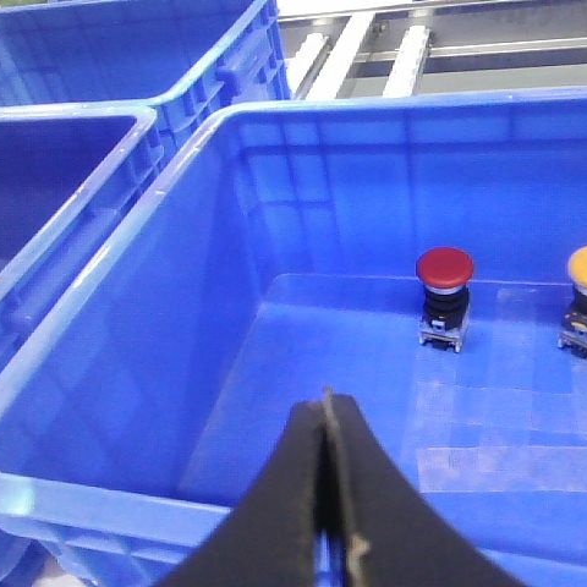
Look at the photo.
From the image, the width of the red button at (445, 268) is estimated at 0.036 m.
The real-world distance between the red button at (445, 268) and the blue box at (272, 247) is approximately 0.170 m.
